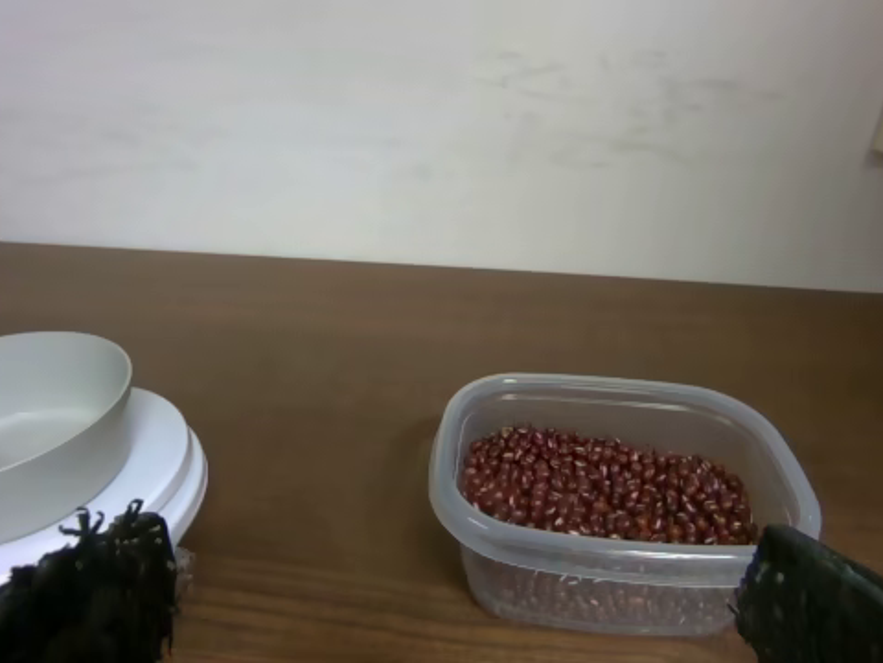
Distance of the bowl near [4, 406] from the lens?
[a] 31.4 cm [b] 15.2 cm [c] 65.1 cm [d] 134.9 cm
[a] 31.4 cm
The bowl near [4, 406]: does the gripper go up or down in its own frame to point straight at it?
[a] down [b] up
[a] down
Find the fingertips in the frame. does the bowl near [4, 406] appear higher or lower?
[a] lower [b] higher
[b] higher
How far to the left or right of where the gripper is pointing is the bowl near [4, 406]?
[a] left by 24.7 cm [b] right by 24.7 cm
[a] left by 24.7 cm
